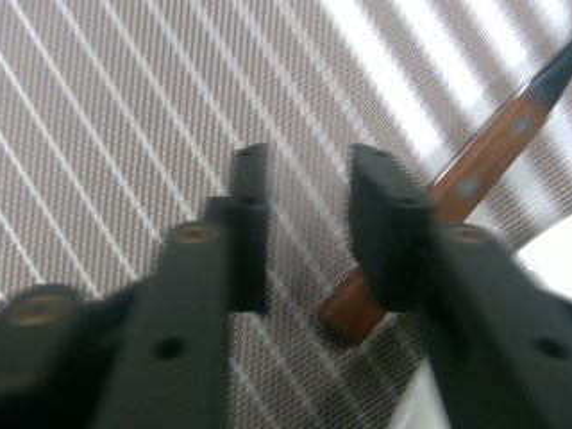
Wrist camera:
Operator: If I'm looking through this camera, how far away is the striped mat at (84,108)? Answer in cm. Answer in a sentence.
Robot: The distance between the lens and the striped mat at (84,108) is 12.3 cm.
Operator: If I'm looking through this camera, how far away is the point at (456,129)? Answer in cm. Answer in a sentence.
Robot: The distance between the lens and the point at (456,129) is 13.3 cm.
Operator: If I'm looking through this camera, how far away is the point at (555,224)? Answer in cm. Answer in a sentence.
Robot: The distance between the lens and the point at (555,224) is 13.5 cm.
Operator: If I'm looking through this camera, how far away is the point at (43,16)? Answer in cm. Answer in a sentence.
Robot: The distance between the lens and the point at (43,16) is 12.3 cm.
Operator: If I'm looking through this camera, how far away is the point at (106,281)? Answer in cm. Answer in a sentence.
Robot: The distance between the lens and the point at (106,281) is 12.0 cm.
